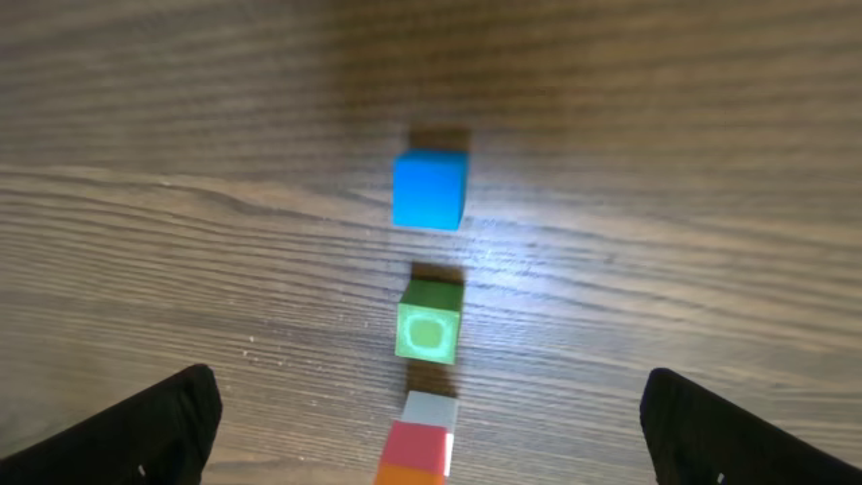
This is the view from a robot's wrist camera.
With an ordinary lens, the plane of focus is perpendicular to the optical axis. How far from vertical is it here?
about 70°
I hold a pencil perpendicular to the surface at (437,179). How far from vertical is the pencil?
about 3°
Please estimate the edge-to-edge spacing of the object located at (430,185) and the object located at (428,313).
about 3 centimetres
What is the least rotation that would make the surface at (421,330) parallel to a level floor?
about 3°
